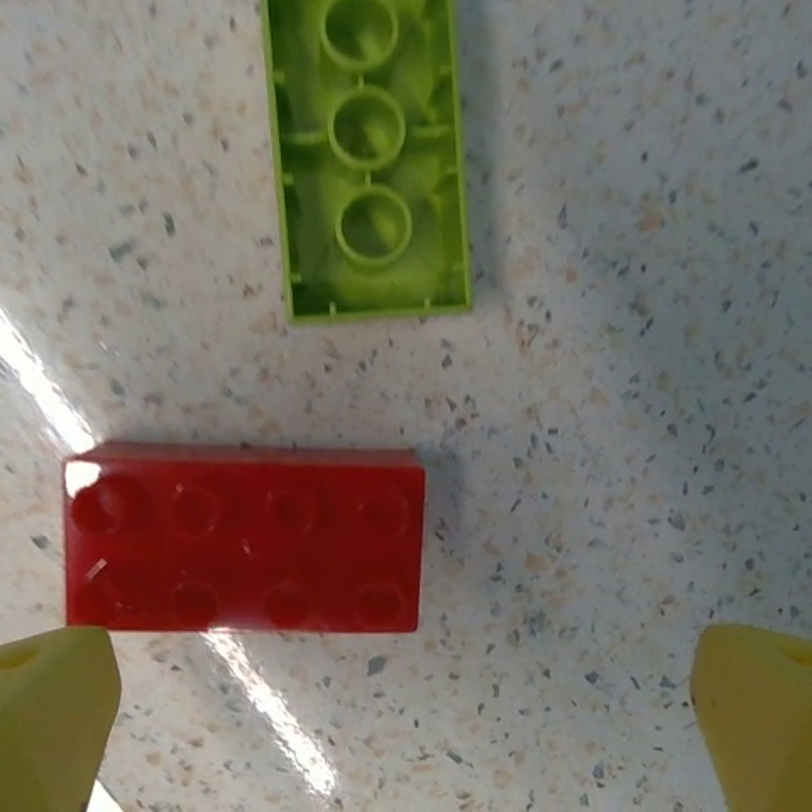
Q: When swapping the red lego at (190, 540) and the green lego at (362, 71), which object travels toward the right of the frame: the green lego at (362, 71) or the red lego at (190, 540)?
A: The red lego
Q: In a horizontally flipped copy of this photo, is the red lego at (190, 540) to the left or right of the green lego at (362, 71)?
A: Right
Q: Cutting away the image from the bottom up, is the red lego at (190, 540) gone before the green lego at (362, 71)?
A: Yes
